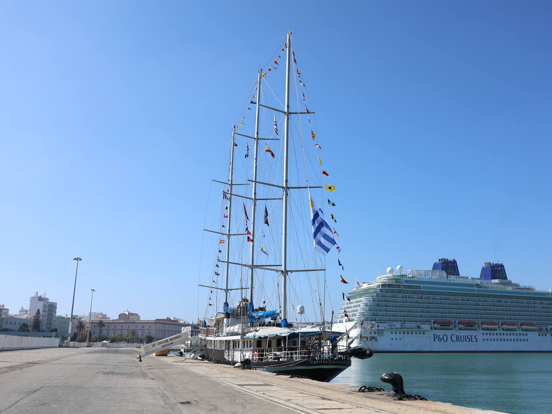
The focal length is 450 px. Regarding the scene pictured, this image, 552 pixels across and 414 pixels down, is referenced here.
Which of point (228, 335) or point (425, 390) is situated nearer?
point (425, 390)

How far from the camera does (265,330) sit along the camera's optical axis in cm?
3072

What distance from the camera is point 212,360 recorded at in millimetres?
41944

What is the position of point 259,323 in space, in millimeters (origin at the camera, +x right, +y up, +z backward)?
(-1254, -9010, -34783)

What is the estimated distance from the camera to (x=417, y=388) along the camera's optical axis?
3232cm

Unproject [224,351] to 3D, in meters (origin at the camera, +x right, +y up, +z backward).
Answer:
(-4.21, -11.95, -37.13)

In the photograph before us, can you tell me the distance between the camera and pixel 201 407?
1179 cm

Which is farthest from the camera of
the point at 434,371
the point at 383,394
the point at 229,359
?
the point at 434,371

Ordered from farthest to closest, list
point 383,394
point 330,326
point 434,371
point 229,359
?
1. point 434,371
2. point 229,359
3. point 330,326
4. point 383,394

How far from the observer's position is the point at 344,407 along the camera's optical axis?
1225cm

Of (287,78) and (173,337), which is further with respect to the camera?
(173,337)

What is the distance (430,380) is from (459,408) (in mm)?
27823

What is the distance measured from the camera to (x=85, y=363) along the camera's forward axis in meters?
30.6

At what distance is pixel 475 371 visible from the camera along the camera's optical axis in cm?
4797

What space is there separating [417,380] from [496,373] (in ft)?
48.1

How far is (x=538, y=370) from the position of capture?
5218cm

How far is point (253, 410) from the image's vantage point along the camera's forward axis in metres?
11.4

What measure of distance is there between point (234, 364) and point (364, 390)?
60.0ft

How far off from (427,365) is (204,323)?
29.2 m

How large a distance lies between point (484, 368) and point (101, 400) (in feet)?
174

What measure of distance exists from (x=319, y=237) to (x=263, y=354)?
8.81 metres

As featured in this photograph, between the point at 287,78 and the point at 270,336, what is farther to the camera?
the point at 287,78

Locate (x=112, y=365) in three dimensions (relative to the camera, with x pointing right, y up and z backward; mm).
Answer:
(-10765, -10460, -29870)
